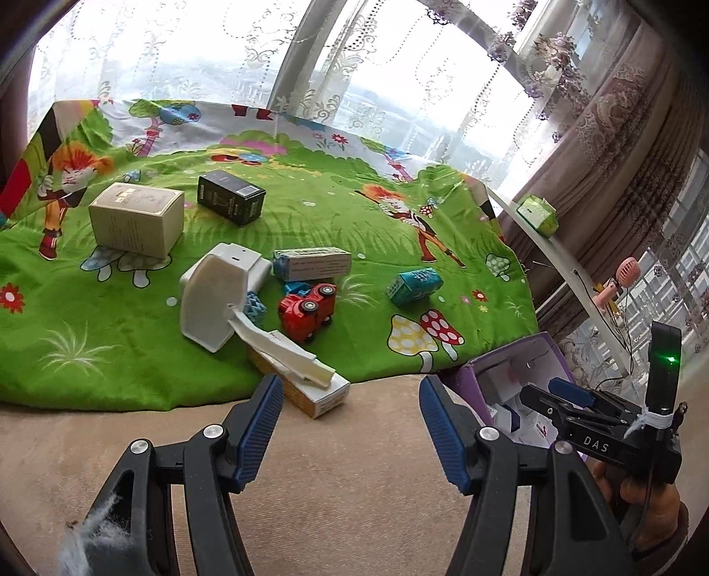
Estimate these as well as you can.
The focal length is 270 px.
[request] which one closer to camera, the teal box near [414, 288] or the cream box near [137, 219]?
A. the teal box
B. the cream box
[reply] B
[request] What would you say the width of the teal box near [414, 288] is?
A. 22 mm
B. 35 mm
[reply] B
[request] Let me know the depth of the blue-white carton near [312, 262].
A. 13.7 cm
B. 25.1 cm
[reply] B
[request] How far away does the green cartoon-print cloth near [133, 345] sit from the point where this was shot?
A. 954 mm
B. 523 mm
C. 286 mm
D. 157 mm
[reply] D
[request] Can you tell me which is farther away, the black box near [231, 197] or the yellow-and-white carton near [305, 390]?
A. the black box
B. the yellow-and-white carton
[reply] A
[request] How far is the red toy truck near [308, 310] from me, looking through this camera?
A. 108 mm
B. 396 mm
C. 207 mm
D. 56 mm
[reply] C
